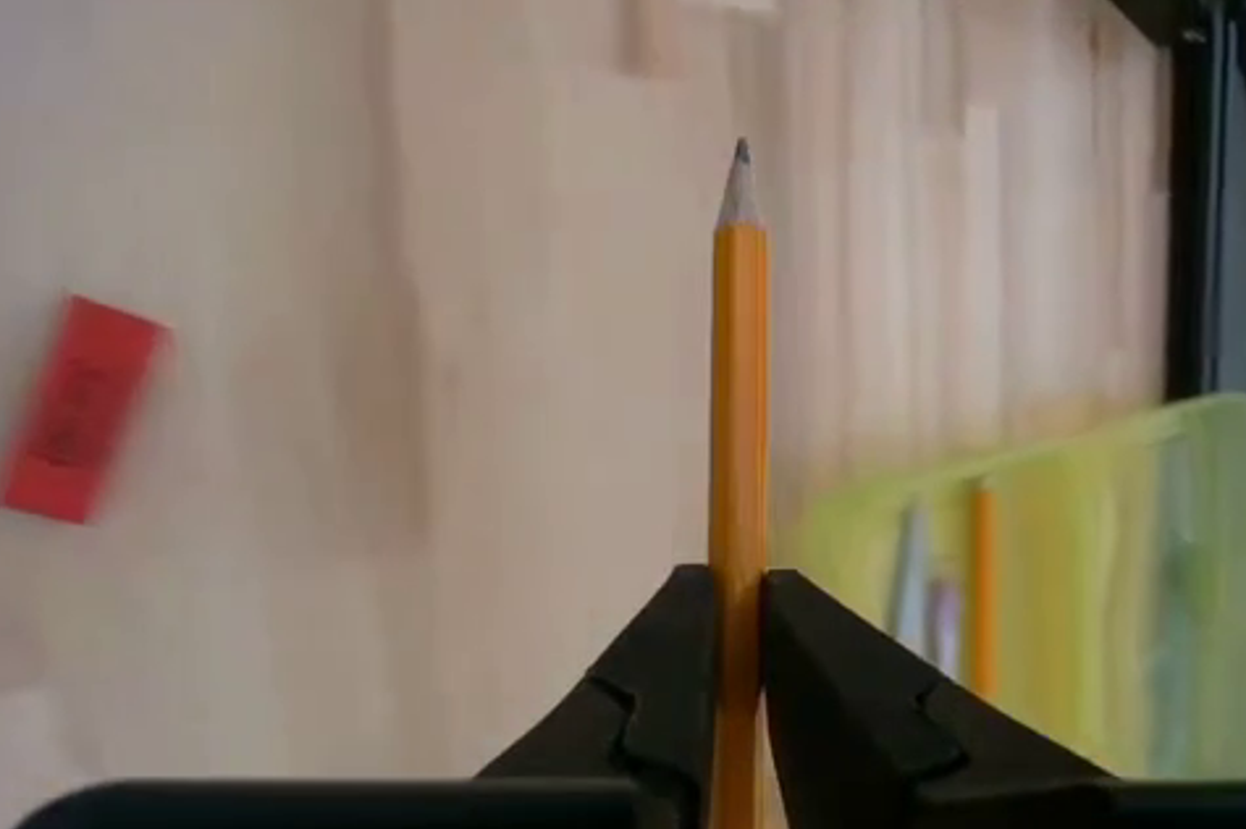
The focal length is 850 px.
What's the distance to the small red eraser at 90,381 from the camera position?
About 7.6 inches
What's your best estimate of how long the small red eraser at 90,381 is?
About 1.9 inches
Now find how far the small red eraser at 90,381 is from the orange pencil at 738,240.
About 6.4 inches
